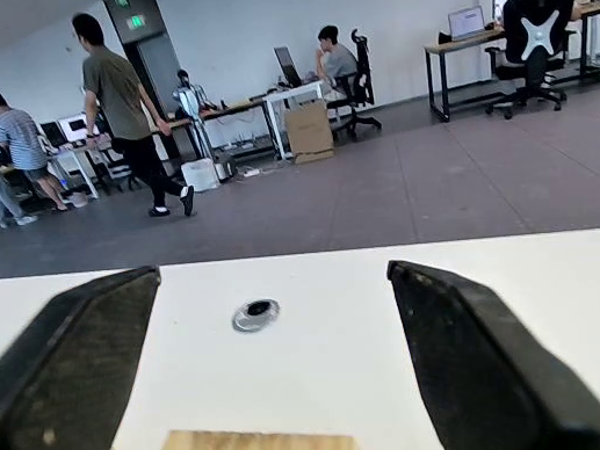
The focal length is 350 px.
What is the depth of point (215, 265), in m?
0.49
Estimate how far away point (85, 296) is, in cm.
6.9
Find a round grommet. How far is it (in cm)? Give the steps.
Location: (255, 314)
Edge pixels: (232, 323), (278, 308)
Size in the image = sqrt((278 - 232)^2 + (323 - 308)^2) = 48 px
True size ≈ 5.1 cm
Distance from the camera = focal length * true size / size in the image = 350 * 5.1 / 48 = 37.2 cm
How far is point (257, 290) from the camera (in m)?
0.41
